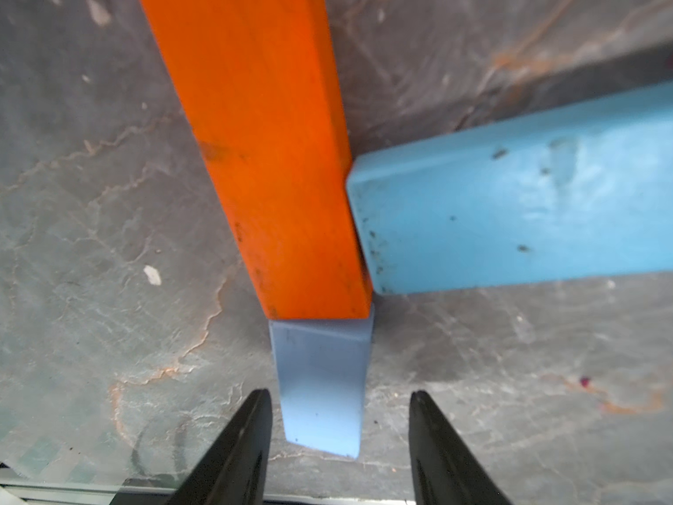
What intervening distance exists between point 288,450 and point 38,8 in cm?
17.0

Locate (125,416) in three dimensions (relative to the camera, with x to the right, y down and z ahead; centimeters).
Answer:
(-11.9, 8.6, 16.9)

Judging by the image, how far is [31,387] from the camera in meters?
0.175

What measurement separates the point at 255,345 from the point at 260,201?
66mm

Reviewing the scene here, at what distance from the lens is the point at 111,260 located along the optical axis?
10.2cm

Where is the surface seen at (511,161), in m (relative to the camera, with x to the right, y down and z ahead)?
(0.029, -0.014, 0.048)

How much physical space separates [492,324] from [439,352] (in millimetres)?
18

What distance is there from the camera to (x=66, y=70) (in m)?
0.069

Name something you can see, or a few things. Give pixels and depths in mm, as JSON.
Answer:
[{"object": "brighter blue block", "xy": [551, 209], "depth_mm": 51}, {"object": "long orange block", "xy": [268, 144], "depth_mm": 54}]

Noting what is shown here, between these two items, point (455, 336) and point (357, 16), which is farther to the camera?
point (455, 336)

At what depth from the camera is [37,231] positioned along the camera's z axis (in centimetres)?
10.1

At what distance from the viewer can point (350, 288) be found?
70 millimetres

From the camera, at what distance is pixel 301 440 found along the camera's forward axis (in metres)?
0.104

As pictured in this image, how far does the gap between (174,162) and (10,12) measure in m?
0.044

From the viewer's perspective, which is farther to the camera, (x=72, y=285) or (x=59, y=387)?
(x=59, y=387)

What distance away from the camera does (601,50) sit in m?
0.048

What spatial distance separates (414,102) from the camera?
58 millimetres

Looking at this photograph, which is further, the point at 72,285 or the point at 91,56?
the point at 72,285
